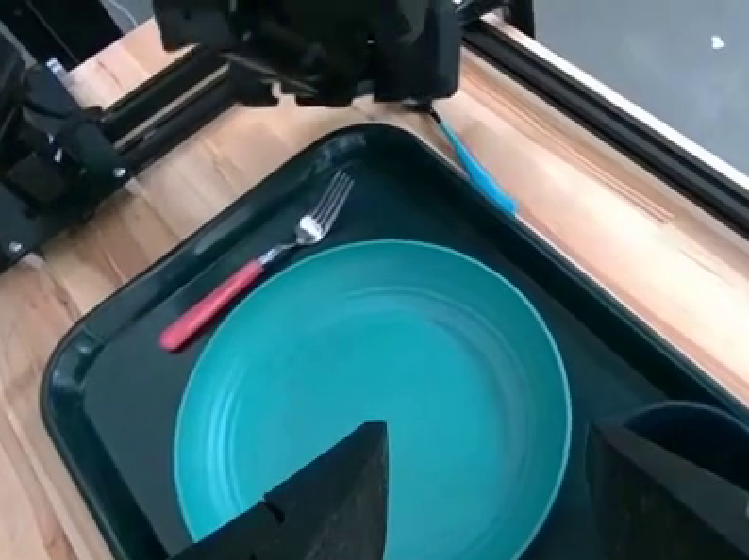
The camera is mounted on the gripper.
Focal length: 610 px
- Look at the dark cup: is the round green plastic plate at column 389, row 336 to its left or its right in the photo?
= left
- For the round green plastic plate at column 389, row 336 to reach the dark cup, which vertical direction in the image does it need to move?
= down
